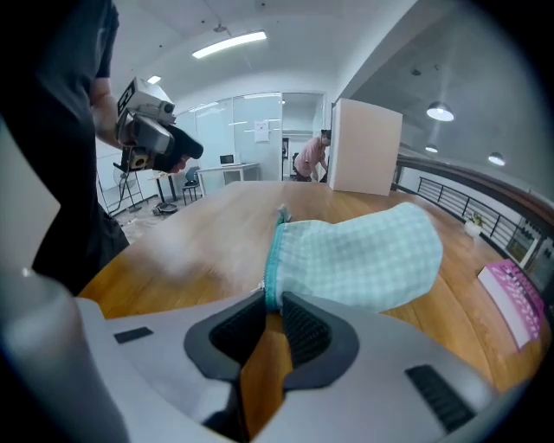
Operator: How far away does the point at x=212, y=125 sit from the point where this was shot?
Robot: I'd estimate 245.8 cm.
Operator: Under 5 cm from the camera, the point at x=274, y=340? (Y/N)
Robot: N
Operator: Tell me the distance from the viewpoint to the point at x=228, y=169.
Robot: The point at x=228, y=169 sits about 226.8 cm away.
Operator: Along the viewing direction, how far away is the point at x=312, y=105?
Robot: Depth: 259.9 cm.
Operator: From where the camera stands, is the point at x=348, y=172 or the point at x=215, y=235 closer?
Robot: The point at x=215, y=235 is closer to the camera.
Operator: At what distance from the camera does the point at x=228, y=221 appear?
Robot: The camera is 24.6 cm from the point at x=228, y=221.
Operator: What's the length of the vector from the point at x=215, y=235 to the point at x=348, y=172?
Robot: That's roughly 45.9 cm.
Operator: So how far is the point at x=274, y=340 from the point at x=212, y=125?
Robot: My estimate is 375.2 cm.
